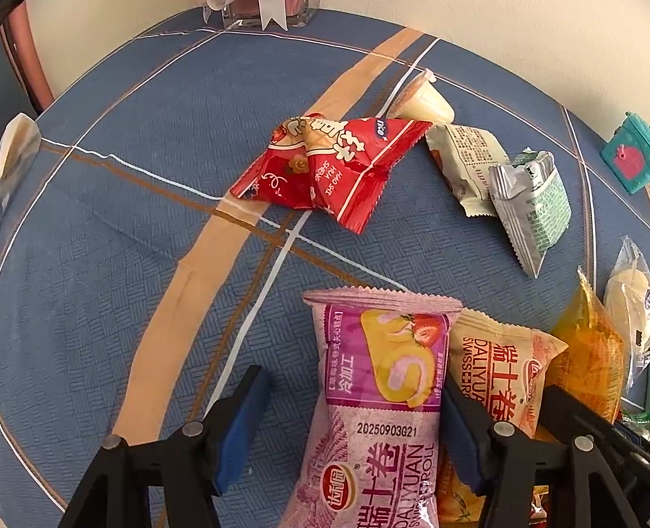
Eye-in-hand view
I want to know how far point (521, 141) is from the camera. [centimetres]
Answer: In camera coordinates, point (521, 141) has a depth of 19.8 centimetres.
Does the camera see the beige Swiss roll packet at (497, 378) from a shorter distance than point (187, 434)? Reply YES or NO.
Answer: NO
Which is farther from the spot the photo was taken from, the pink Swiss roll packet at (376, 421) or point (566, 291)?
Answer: Seen from the camera, of the pink Swiss roll packet at (376, 421) and point (566, 291) the further one is point (566, 291).
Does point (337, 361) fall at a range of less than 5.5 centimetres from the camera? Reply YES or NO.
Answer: NO
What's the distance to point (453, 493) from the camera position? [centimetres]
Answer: The range from the camera to point (453, 493) is 7.7 centimetres.
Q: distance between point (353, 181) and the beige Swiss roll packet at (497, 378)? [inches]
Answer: Taking depth into account, point (353, 181) and the beige Swiss roll packet at (497, 378) are 3.8 inches apart.
